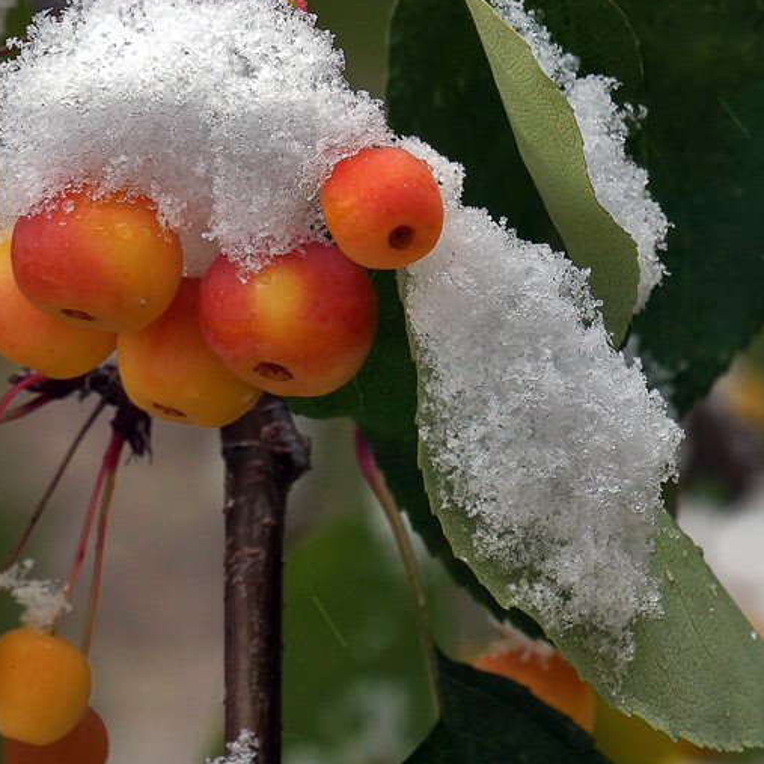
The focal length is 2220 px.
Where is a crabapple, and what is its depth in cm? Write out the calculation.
Pixel: (291, 320)
Edge pixels: (198, 315), (375, 323)
Size in the image = sqrt((375 - 198)**2 + (323 - 315)**2) = 177 px
Actual size ~ 1.1 cm
Depth = focal length * actual size / size in the image = 2220 * 1.1 / 177 = 13.8 cm
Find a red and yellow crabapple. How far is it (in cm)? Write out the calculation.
Pixel: (98, 261)
Edge pixels: (14, 241), (180, 278)
Size in the image = sqrt((180 - 14)**2 + (278 - 241)**2) = 170 px
Actual size ~ 1.0 cm
Depth = focal length * actual size / size in the image = 2220 * 1.0 / 170 = 13.1 cm
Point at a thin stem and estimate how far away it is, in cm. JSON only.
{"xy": [256, 636], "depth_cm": 16.7}
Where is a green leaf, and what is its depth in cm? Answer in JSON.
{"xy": [687, 74], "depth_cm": 17.4}
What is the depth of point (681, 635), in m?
0.139
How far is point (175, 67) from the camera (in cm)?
14.1
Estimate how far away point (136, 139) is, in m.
0.140
